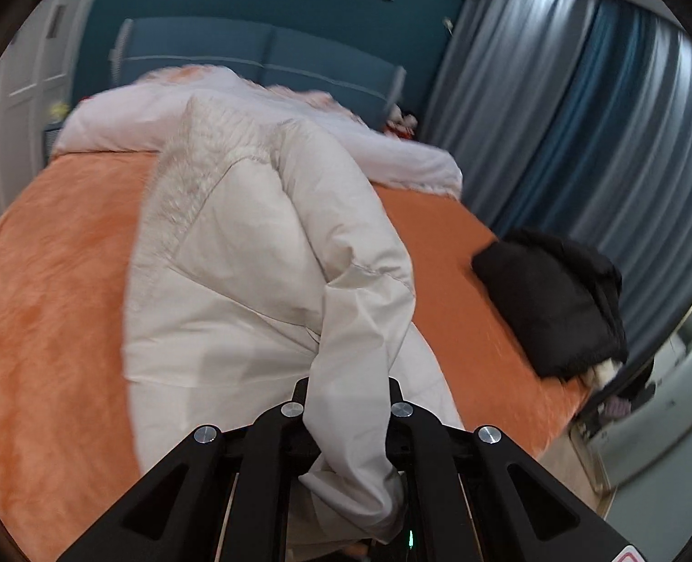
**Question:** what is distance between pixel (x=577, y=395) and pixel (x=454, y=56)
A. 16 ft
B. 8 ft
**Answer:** B

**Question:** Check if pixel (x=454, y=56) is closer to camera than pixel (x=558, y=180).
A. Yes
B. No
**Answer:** B

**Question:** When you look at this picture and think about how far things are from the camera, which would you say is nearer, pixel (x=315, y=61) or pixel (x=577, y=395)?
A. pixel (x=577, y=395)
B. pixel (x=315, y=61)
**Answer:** A

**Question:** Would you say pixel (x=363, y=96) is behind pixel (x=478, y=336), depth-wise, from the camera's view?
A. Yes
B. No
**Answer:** A

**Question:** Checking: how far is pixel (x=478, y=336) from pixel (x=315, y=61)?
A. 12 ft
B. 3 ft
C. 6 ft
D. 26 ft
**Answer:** C

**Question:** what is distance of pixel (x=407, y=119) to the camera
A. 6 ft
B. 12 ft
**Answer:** A

